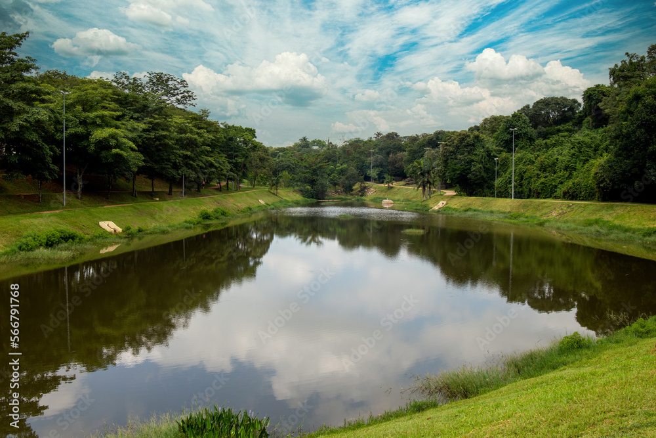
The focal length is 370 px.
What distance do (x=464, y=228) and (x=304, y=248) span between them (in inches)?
684

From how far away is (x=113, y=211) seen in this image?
1107 inches

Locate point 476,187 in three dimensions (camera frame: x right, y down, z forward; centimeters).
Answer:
(2214, -469, 5472)

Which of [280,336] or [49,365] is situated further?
[280,336]

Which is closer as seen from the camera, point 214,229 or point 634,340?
point 634,340

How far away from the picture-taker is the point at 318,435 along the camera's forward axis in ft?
20.9

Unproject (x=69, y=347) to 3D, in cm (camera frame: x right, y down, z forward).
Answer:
(-683, 338, 970)

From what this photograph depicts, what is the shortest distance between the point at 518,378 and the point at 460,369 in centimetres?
126

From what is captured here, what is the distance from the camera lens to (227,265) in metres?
20.0

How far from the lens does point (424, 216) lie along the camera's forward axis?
4853cm

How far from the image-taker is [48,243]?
20.1 meters

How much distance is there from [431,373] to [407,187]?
72061 mm

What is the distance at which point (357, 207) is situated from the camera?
2557 inches

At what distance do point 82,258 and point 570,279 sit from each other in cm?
2426

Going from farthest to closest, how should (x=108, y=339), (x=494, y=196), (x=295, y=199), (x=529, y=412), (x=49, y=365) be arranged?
(x=295, y=199) → (x=494, y=196) → (x=108, y=339) → (x=49, y=365) → (x=529, y=412)

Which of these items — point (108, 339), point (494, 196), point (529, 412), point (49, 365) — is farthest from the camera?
point (494, 196)

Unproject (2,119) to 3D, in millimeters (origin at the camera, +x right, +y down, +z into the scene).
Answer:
(-18436, -5618, 20828)

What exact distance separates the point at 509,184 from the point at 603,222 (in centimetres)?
2189

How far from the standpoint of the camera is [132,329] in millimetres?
10953

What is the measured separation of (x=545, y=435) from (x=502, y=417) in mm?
772

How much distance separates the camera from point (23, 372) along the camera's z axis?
8.25m

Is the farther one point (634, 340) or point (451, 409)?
point (634, 340)

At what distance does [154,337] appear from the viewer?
10.5m
